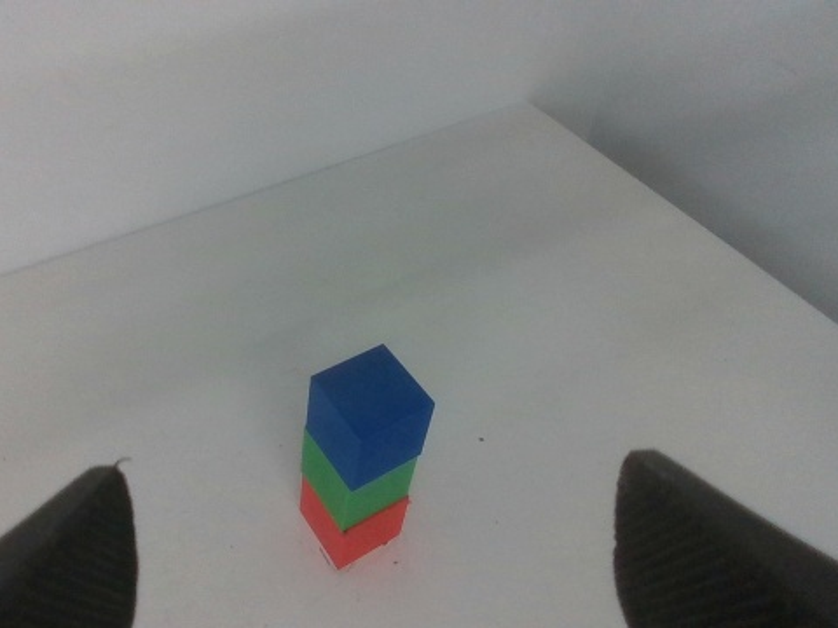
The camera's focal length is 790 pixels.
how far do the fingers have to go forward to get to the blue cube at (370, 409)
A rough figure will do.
11in.
